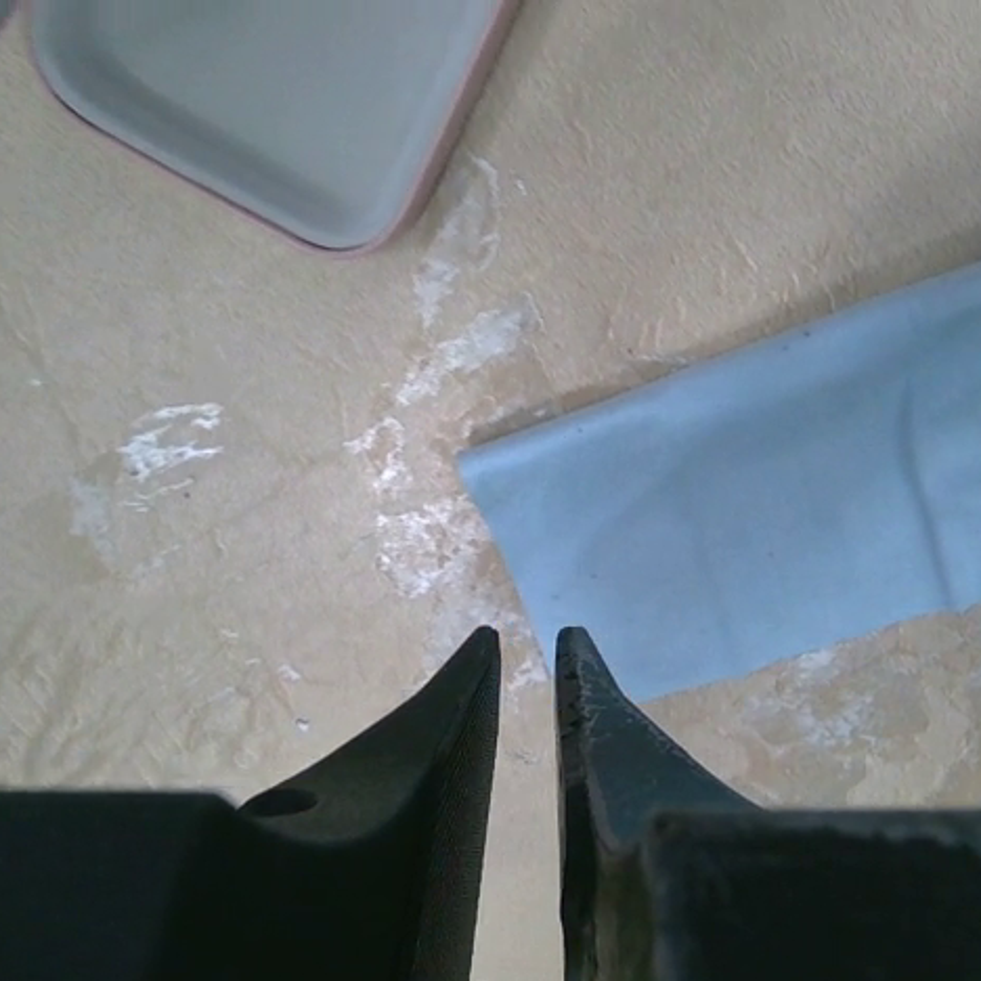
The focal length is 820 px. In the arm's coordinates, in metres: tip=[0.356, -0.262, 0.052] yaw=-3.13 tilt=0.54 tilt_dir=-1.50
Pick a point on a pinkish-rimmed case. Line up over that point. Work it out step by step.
Pinkish-rimmed case: at (315, 114)
Spot straight below the gripper: (541, 580)
Error right in the image ≈ -0.040 m
Error up in the image ≈ 0.093 m
Image right, in the arm's axes = (cos(yaw), sin(yaw)) = (cos(-3.13), sin(-3.13)) = (-1.000, -0.012)
Image up, in the arm's axes = (-sin(yaw), cos(yaw)) = (0.012, -1.000)
Move = error right * image right + error up * image up = -0.040 * (-1.000, -0.012) + 0.093 * (0.012, -1.000) = (0.041, -0.093) m
Goal = tip + move = (0.356, -0.262) + (0.041, -0.093) = (0.397, -0.355) m
Length of the move = sqrt(0.041^2 + (-0.093)^2) = 0.102 m
Lined up before the move (within 0.02 m)? 0.102 >= 0.02, so no
